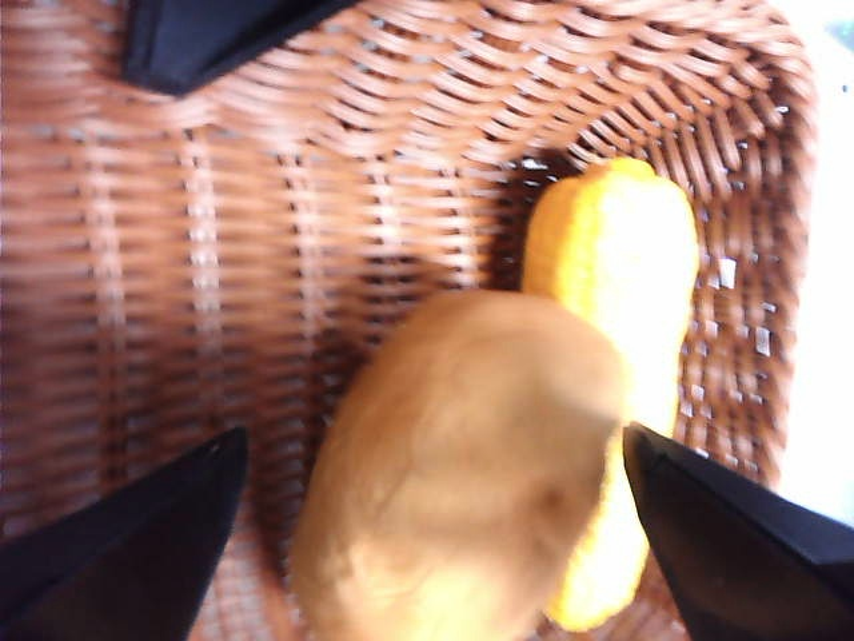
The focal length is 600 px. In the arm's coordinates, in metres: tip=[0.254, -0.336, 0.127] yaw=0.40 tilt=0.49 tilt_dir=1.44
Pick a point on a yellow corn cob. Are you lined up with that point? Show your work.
Yellow corn cob: at (611, 253)
Where the gripper would land: (436, 444)
Offset right in the image ≈ 0.060 m
Offset up in the image ≈ 0.049 m
Image right, in the arm's axes = (cos(yaw), sin(yaw)) = (cos(0.40), sin(0.40)) = (0.921, 0.389)
Image up, in the arm's axes = (-sin(yaw), cos(yaw)) = (-0.389, 0.921)
Move = offset right · image right + offset up · image up = 0.060 · (0.921, 0.389) + 0.049 · (-0.389, 0.921) = (0.036, 0.068) m
Goal = tip + move = (0.254, -0.336) + (0.036, 0.068) = (0.290, -0.268) m
Length of the move = √(0.036² + 0.068²) = 0.077 m
Lined up (within 0.02 m)? 0.077 ≥ 0.02, so no
